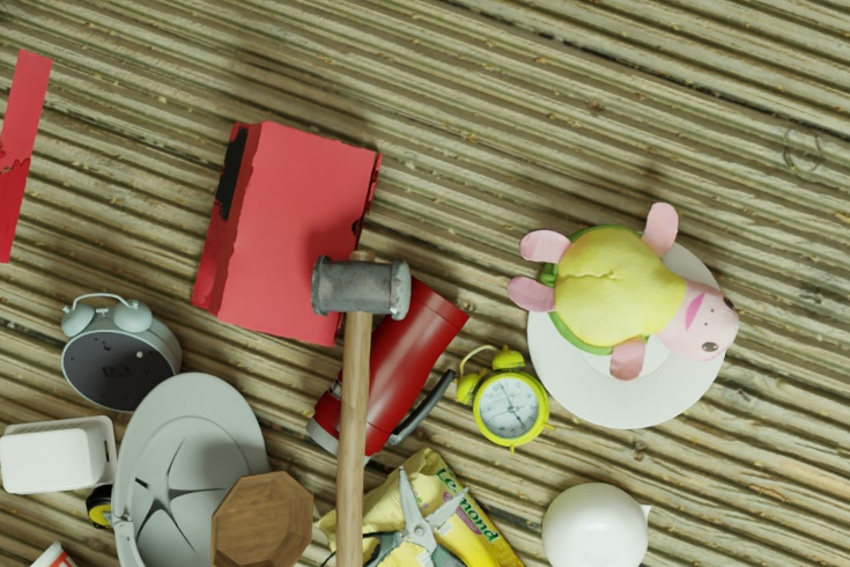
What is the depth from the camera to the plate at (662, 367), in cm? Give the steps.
Edge pixels: (533, 366), (716, 280)
Actual size across the line of sight ≈ 21.5 cm
Size in pixels = √((716 - 533)² + (366 - 280)²) = 202 px
Focal length ≈ 1060 px
Depth = focal length × actual size / size in pixels = 1060 × 21.5 / 202 = 112.8 cm
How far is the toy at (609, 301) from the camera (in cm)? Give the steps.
Edge pixels: (521, 240), (733, 340)
Actual size across the line of sight ≈ 23.8 cm
Size in pixels = √((733 - 521)² + (340 - 240)²) = 234 px
Depth = focal length × actual size / size in pixels = 1060 × 23.8 / 234 = 107.8 cm
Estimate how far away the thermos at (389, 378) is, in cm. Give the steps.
Edge pixels: (441, 295), (329, 453)
Actual size across the line of sight ≈ 20.6 cm
Size in pixels = √((441 - 329)² + (453 - 295)²) = 194 px
Depth = focal length × actual size / size in pixels = 1060 × 20.6 / 194 = 112.6 cm
